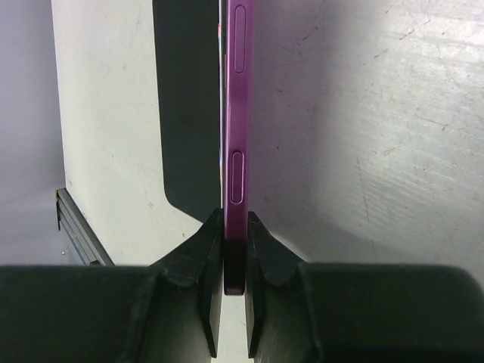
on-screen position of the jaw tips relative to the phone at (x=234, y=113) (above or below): Below.
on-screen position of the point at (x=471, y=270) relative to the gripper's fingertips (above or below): Below.
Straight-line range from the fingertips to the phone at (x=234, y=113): 6.7 cm.
